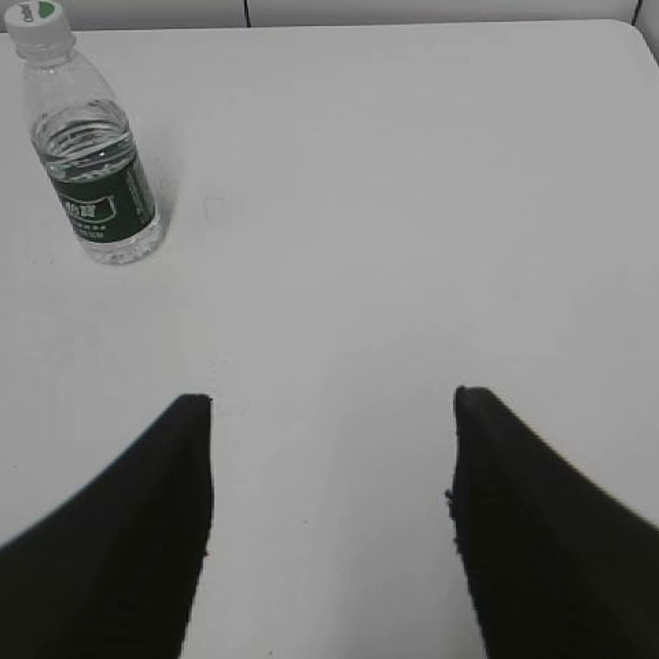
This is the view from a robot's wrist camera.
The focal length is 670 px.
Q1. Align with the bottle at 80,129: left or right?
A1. That's left.

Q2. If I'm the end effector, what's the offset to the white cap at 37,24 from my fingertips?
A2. The white cap at 37,24 is 0.138 m left, 0.061 m up and 0.259 m forward.

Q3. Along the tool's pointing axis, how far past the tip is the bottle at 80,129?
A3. 0.275 m ahead.

